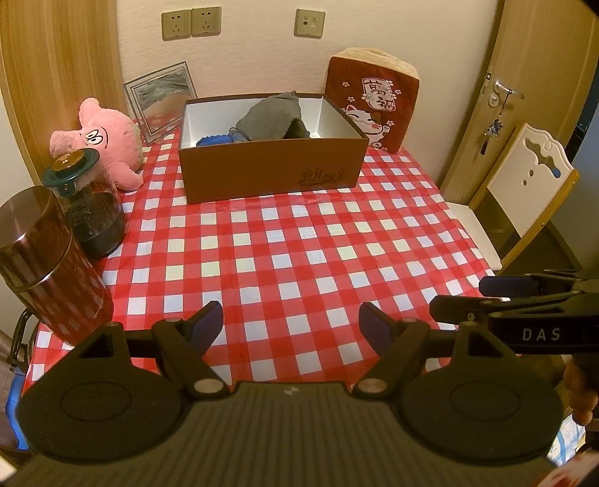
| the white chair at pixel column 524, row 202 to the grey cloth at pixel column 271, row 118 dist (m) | 1.024 |
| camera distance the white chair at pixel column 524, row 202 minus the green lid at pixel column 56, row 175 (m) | 0.542 |
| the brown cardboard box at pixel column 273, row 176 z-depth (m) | 0.494 |
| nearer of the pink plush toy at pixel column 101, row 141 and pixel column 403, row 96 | pink plush toy at pixel column 101, row 141 |
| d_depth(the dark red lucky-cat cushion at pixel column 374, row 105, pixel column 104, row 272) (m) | 0.243 |
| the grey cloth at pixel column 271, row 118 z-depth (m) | 0.544 |
